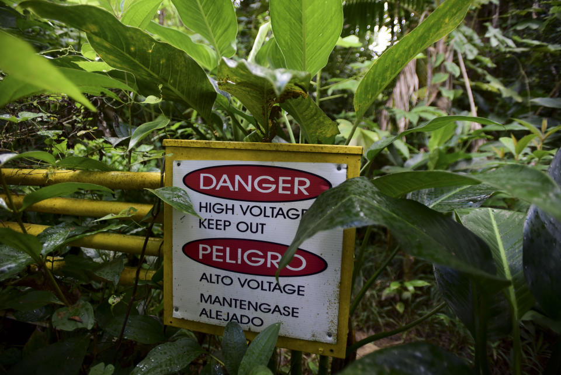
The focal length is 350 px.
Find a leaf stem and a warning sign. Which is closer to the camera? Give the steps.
Leaf stem: at (394, 331), depth ≈ 57.8 cm
Warning sign: at (255, 246), depth ≈ 50.6 cm
Compare the depths: 50.6 < 57.8
Closer to the camera: warning sign
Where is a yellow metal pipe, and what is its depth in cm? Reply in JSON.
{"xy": [124, 275], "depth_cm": 64.5}
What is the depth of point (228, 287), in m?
0.522
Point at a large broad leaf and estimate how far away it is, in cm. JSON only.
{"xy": [401, 224], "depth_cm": 34.9}
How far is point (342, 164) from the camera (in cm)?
46.8
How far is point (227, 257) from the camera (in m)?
0.518
